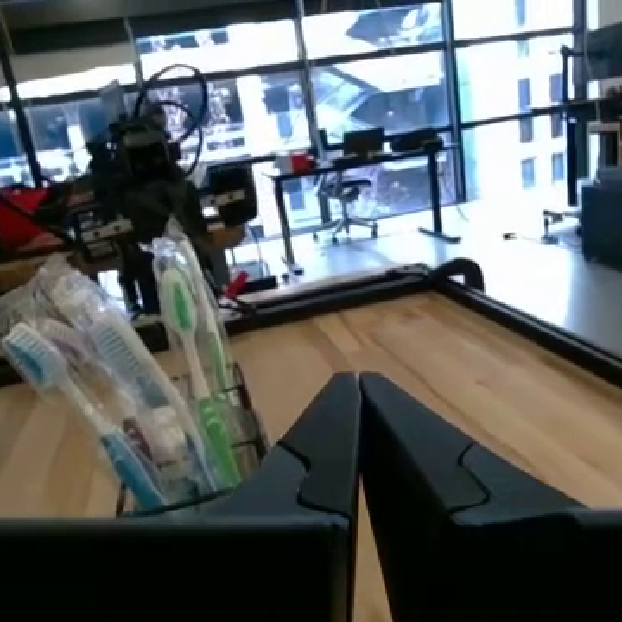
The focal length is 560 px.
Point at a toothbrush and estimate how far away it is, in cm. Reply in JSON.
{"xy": [33, 355], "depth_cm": 24.3}
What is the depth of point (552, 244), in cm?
379.1
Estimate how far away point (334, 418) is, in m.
0.083
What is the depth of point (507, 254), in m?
3.707
